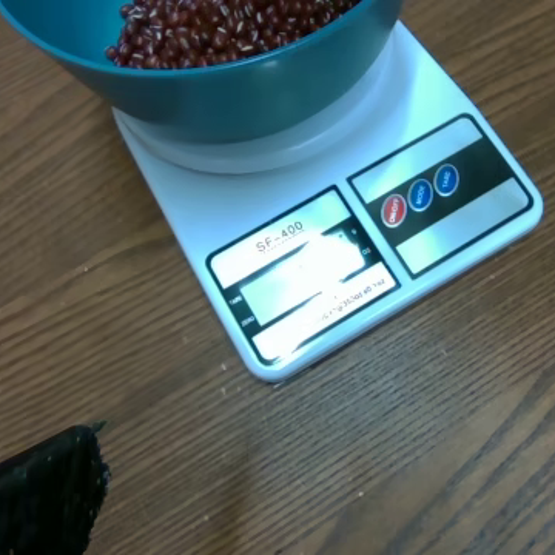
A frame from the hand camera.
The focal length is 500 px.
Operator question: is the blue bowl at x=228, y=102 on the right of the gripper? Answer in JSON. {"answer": false}
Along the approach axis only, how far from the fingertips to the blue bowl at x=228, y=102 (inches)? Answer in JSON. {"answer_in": 4.3}
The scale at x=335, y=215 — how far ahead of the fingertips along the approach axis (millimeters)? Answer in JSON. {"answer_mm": 145}
